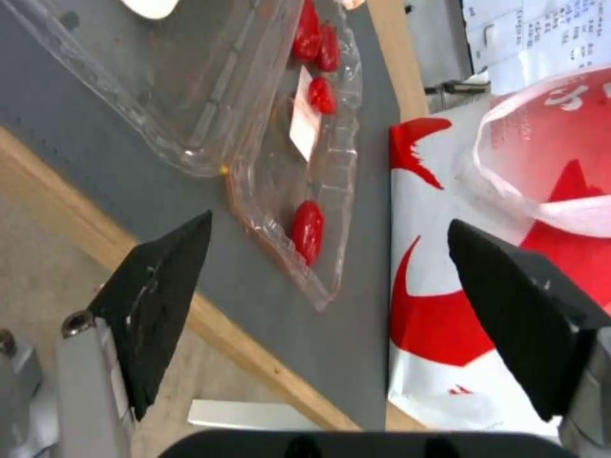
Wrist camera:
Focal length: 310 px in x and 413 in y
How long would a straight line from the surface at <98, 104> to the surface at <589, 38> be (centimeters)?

349.9 centimeters

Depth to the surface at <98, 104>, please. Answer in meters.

0.114 meters

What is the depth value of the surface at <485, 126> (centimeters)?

32.4 centimeters

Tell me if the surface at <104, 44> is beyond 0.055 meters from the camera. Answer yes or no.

Yes

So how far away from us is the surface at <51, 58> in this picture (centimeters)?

10.2 centimeters

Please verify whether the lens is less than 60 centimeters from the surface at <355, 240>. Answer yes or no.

Yes

